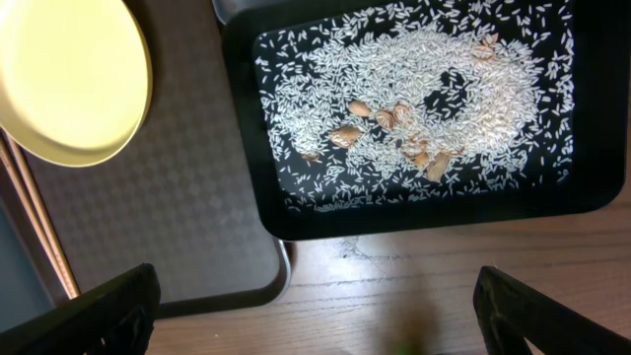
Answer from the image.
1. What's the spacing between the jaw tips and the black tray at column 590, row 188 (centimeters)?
27.1 centimeters
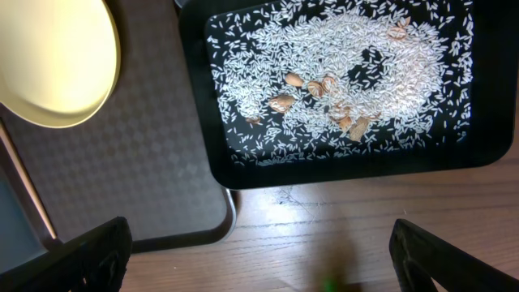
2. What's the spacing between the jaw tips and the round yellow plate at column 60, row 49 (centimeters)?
33.8 centimeters
